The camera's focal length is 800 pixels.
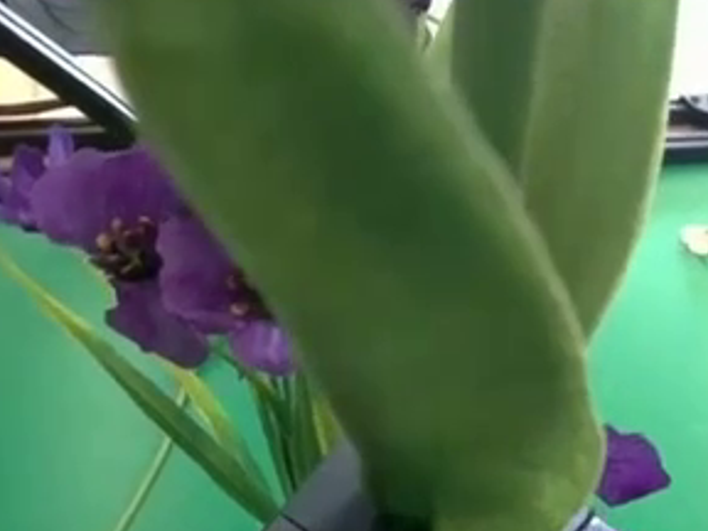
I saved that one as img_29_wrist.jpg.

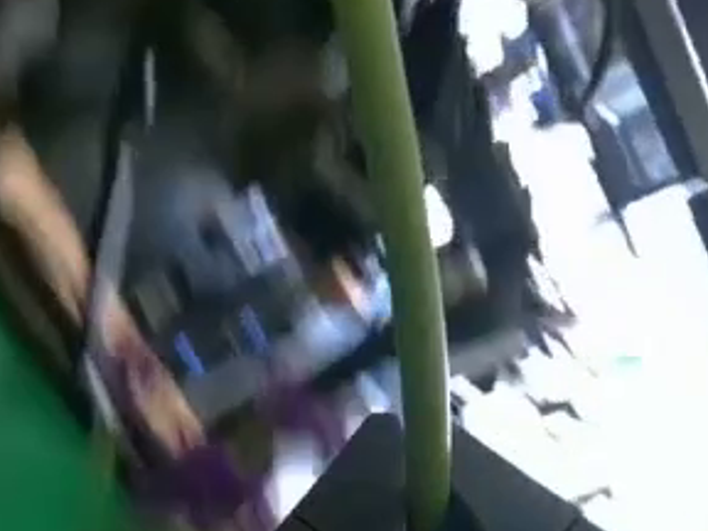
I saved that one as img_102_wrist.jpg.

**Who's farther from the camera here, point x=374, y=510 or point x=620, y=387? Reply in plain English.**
point x=620, y=387

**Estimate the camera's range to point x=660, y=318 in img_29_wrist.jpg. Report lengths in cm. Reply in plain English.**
Maybe 57.5 cm.

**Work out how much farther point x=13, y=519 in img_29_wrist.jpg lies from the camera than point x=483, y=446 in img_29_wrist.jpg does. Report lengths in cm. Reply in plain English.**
The gap is 33.2 cm.

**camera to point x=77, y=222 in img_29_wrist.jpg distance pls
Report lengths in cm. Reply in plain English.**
12.7 cm, roughly.

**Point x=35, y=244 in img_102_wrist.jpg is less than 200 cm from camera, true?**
yep

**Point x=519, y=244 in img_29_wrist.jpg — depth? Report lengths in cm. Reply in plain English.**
Around 6.8 cm.

